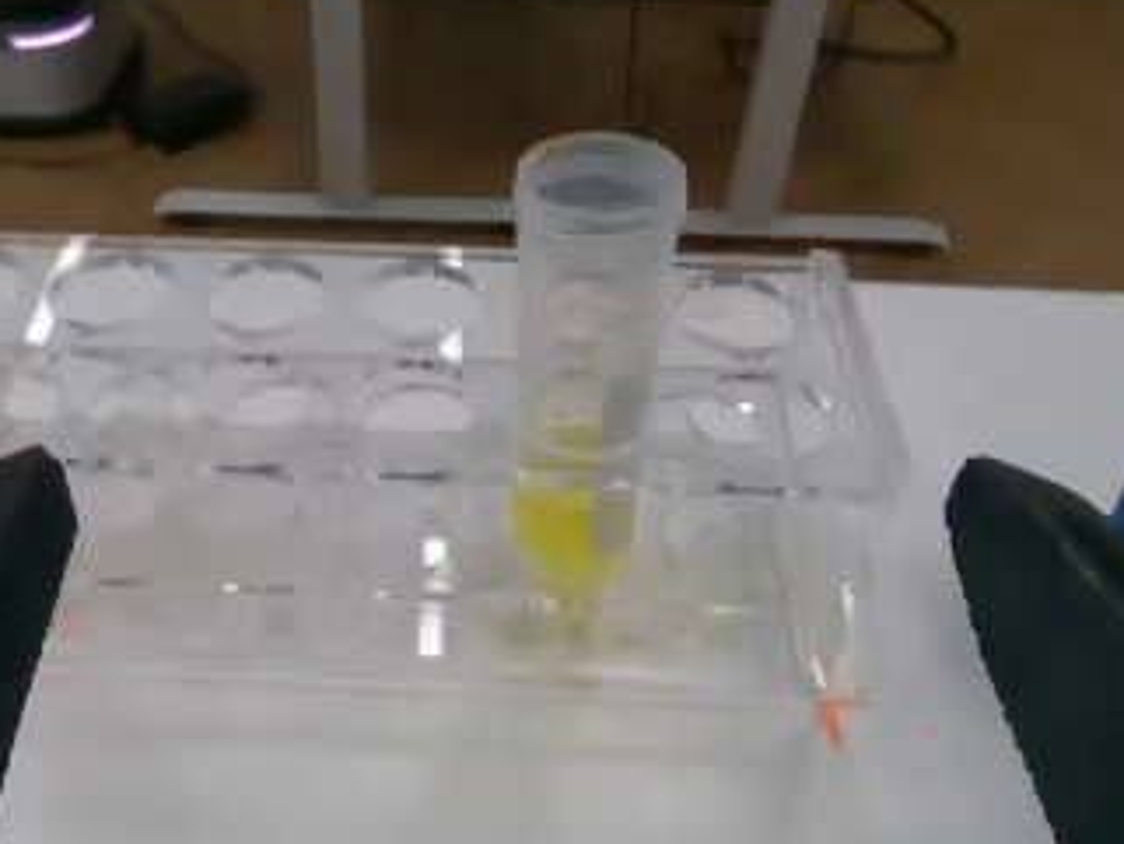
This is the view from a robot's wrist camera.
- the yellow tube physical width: 2.6 centimetres
